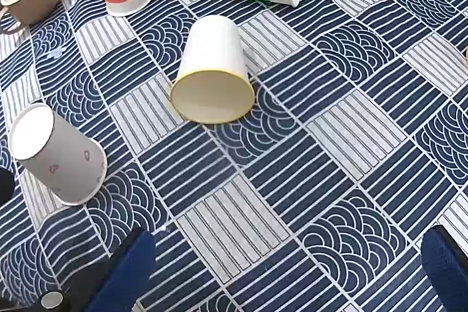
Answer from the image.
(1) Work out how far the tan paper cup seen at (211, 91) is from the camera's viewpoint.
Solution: 28.7 cm
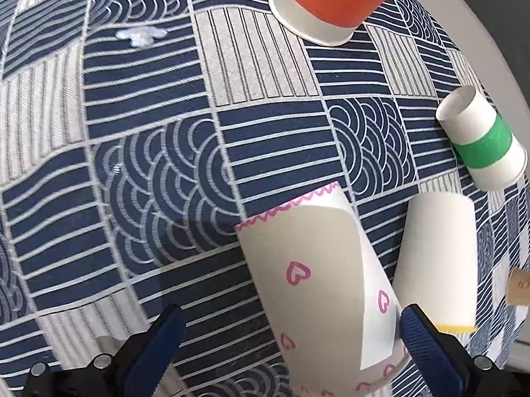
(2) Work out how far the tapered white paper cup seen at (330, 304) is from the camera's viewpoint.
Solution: 10.0 cm
